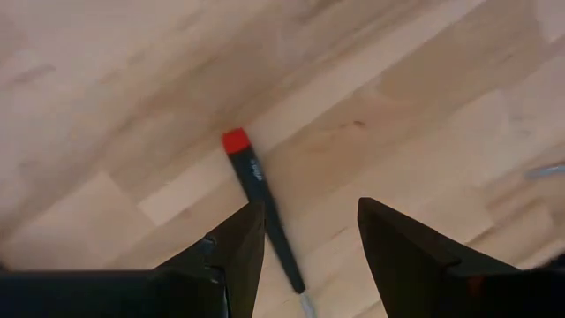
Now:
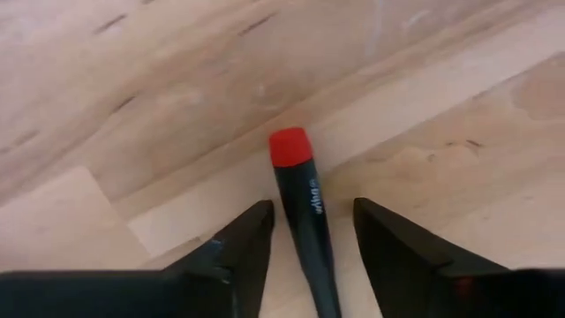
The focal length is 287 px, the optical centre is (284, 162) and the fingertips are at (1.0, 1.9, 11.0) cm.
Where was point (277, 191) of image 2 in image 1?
[234, 172]
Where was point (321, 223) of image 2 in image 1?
[264, 188]
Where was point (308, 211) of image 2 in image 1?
[252, 180]
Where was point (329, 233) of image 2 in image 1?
[272, 195]
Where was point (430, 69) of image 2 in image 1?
[321, 78]
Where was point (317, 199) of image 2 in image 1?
[256, 171]
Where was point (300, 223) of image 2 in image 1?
[249, 189]
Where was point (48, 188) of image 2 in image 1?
[82, 189]
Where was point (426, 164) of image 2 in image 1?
[331, 140]
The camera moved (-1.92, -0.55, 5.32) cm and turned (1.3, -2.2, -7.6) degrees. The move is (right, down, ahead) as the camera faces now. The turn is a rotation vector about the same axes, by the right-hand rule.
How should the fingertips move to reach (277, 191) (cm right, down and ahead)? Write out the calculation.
In image 1: (234, 172)
Lens distortion: small
Corrected for the turn = (234, 172) rotated by (-1.3, 2.2, 7.6) degrees = (244, 172)
Disparity in x = 244 - 277 = -33 px
Pixels from centre = 244 - 284 = -40 px
Depth = (focal length * move right - pixels from centre * move ahead) / disparity = (287 * (-1.92) - (-40) * 5.32) / (-33) = (-551.04 - (-212.8)) / (-33) = -338.24 / (-33) = 10.2 cm
Right of the camera = (x - centre x) * depth / focal length = (277 - 284) * 10.2 / 287 = -0.2 cm
Down from the camera = (y - centre y) * depth / focal length = (191 - 162) * 10.2 / 287 = 1.0 cm
Offset = (right, down, depth) - fingertips = (-0.2, 1.0, 10.2) - (1.0, 1.9, 11.0) = (-1.2, -0.9, -0.8) cm
Is that point where the fingertips would close? maybe
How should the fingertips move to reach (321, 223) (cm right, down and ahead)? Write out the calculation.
In image 1: (264, 188)
Lens distortion: small
Corrected for the turn = (264, 188) rotated by (-1.3, 2.2, 7.6) degrees = (271, 192)
Disparity in x = 271 - 321 = -50 px
Pixels from centre = 271 - 284 = -13 px
Depth = (focal length * move right - pixels from centre * move ahead) / disparity = (287 * (-1.92) - (-13) * 5.32) / (-50) = (-551.04 - (-69.16)) / (-50) = -481.88 / (-50) = 9.6 cm
Right of the camera = (x - centre x) * depth / focal length = (321 - 284) * 9.6 / 287 = 1.2 cm
Down from the camera = (y - centre y) * depth / focal length = (223 - 162) * 9.6 / 287 = 2.0 cm
Offset = (right, down, depth) - fingertips = (1.2, 2.0, 9.6) - (1.0, 1.9, 11.0) = (0.2, 0.1, -1.4) cm
Is that point where the fingertips would close? yes
